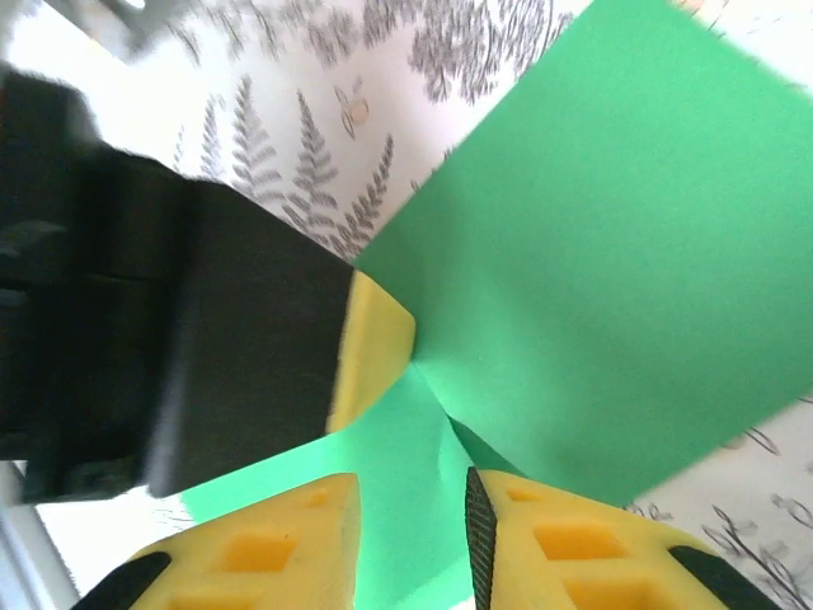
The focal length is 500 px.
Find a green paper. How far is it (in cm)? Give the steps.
Position in the image: (600, 267)
Edge pixels: (482, 124), (786, 403)
Span in pixels = √((786 - 482)² + (403 - 124)²) = 413 px
Physical span ≈ 9.4 cm
Depth = focal length × physical span / span in pixels = 500 × 9.4 / 413 = 11.4 cm
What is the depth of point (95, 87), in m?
0.238
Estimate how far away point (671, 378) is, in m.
0.107
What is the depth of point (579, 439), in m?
0.117
